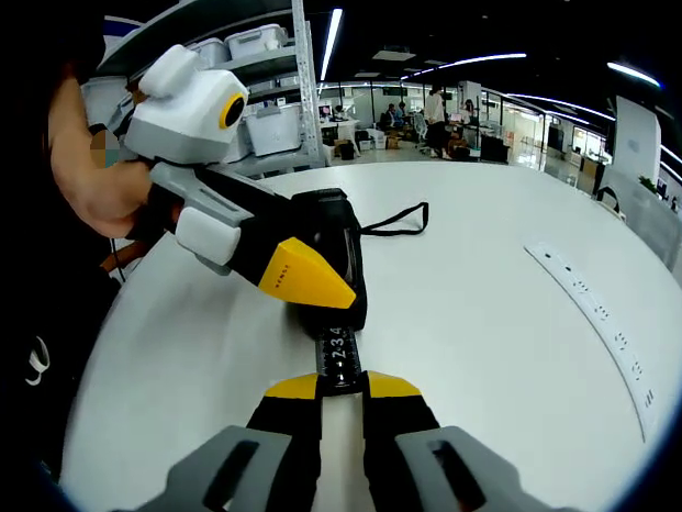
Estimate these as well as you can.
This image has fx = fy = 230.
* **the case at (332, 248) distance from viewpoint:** 13.0 cm.
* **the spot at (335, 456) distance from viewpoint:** 8.9 cm.
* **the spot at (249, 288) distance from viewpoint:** 21.0 cm.
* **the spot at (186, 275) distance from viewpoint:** 24.0 cm.
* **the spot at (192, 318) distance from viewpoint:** 18.2 cm.
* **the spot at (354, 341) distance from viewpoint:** 13.9 cm.
